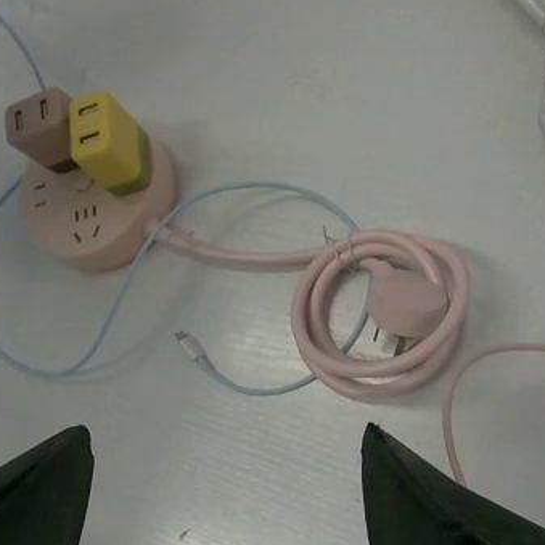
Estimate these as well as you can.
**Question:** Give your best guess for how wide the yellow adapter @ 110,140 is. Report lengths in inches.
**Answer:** 2.4 in

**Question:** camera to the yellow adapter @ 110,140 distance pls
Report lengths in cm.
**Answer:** 33.6 cm

